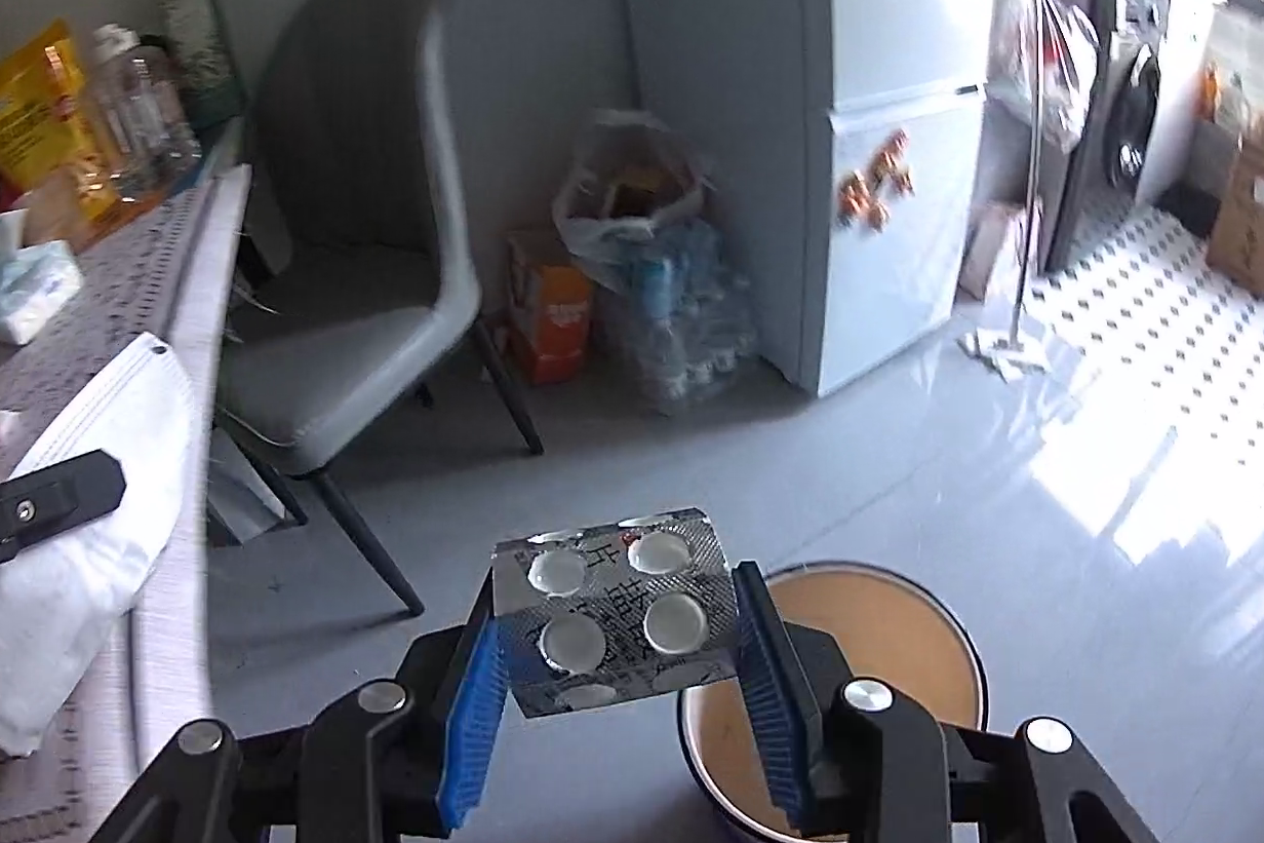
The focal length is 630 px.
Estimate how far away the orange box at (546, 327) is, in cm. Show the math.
Physical span ≈ 31.5 cm
Edge pixels: (544, 384), (550, 230)
Span in pixels = √((550 − 544)² + (384 − 230)²) = 154 px
Depth = focal length × physical span / span in pixels = 630 × 31.5 / 154 = 128.9 cm
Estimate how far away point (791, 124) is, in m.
0.865
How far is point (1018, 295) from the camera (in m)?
1.149
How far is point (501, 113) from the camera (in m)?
1.103
